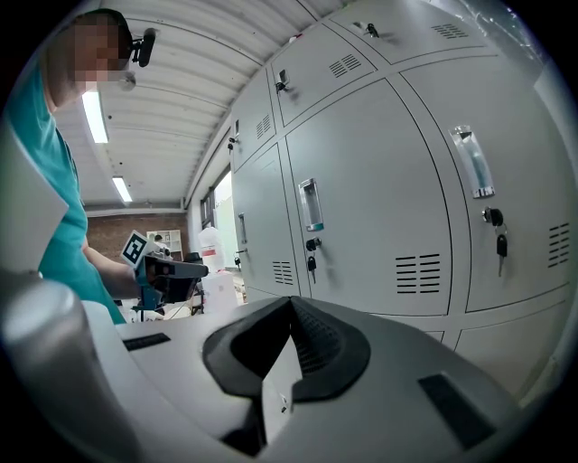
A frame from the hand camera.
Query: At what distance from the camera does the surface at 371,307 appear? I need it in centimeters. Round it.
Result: Approximately 20 cm.
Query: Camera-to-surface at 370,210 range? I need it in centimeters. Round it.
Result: Roughly 20 cm.
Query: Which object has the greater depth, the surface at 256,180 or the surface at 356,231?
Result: I'd go with the surface at 256,180.
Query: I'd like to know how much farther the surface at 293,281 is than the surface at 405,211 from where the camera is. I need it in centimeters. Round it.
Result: By about 16 cm.
